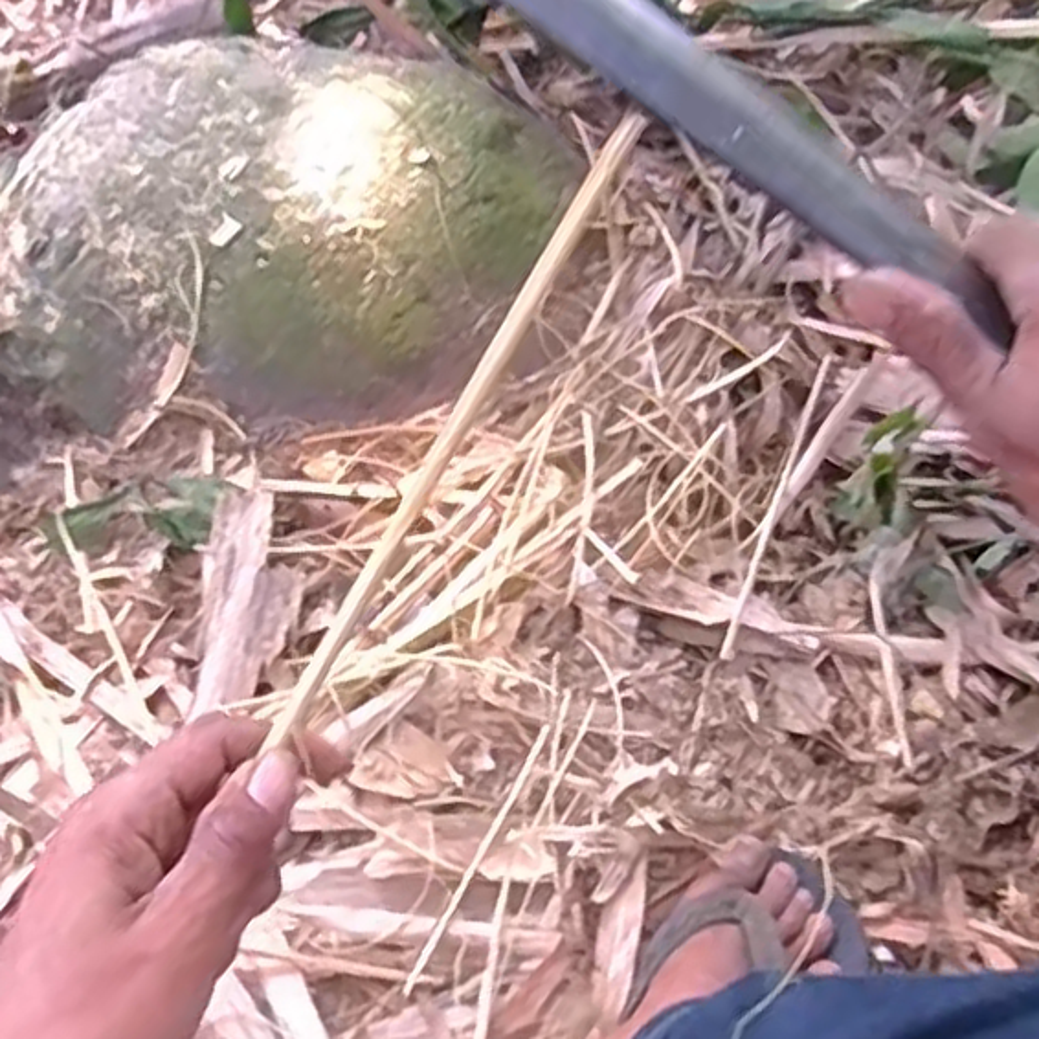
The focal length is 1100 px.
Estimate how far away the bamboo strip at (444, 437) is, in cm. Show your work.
Endpoints: (639, 111), (269, 751)
Real size ≈ 21.9 cm
Size in pixels = √((639 - 269)² + (751 - 111)²) = 739 px
Depth = focal length × real size / size in pixels = 1100 × 21.9 / 739 = 32.6 cm
